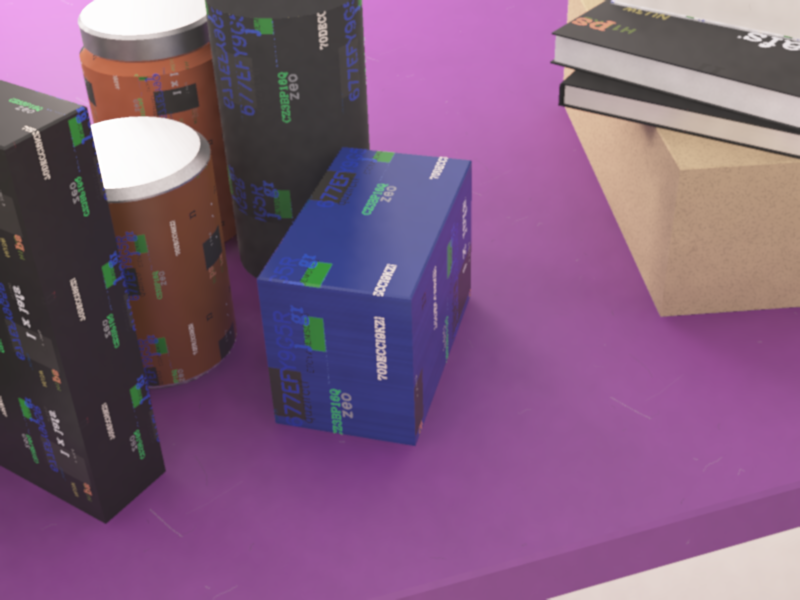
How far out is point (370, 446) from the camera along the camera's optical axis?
1.586 ft

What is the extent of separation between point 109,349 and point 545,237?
0.28m

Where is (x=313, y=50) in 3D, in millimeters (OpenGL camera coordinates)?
(-40, 116, -509)

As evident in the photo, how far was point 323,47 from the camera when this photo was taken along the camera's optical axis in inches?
20.11

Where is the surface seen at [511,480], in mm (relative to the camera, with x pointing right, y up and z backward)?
(47, -77, -464)

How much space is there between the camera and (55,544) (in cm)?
44.3

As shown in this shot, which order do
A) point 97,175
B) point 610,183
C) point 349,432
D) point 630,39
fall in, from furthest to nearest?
point 610,183 > point 630,39 > point 349,432 > point 97,175

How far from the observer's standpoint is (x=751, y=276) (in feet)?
1.78

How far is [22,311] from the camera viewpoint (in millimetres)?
396

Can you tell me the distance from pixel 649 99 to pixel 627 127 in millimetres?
57

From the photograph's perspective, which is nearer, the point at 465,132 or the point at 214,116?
the point at 214,116

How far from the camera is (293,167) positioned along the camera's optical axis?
1.776ft

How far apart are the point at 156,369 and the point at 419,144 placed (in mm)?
275

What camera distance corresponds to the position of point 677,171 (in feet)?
1.67

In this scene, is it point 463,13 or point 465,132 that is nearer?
point 465,132

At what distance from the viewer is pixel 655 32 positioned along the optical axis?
0.56 metres

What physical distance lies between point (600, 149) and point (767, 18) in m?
0.14
